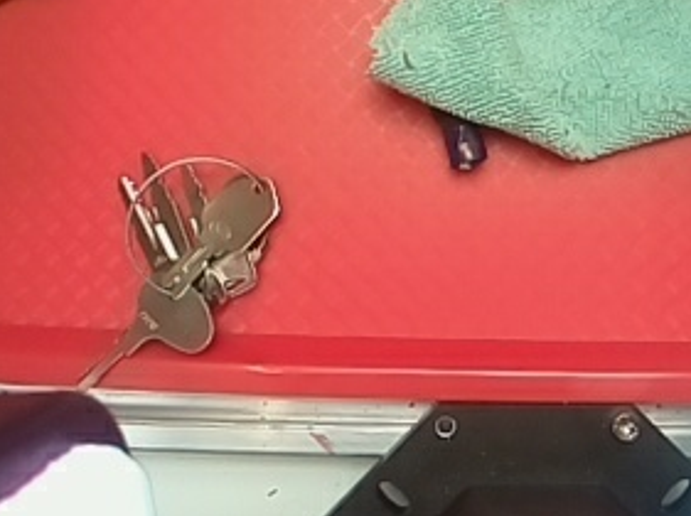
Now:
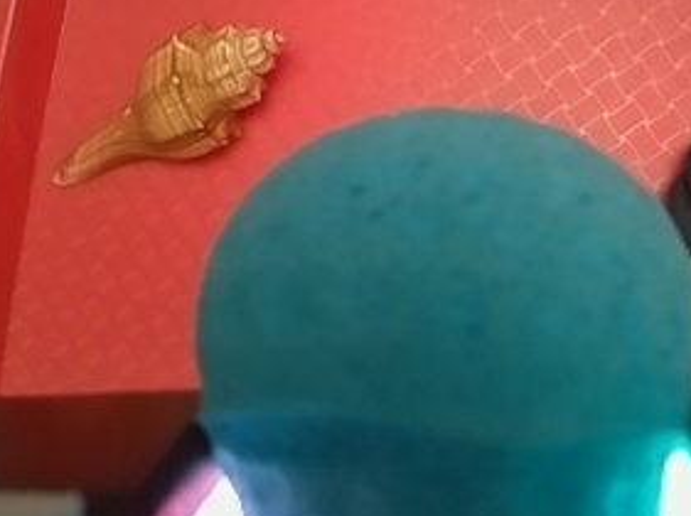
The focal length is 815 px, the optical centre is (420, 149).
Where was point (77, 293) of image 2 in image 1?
out of view
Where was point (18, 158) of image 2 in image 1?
out of view
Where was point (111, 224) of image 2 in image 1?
[0, 49]
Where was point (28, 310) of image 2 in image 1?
out of view
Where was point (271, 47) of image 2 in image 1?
out of view
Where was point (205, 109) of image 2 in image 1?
out of view
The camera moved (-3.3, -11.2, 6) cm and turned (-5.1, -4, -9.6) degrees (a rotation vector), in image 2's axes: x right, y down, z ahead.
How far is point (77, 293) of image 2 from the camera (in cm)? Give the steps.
In image 1: out of view, so can't triangulate
Depth ~ 24.9 cm
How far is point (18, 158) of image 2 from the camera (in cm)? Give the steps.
In image 1: out of view, so can't triangulate
Depth ~ 24.4 cm
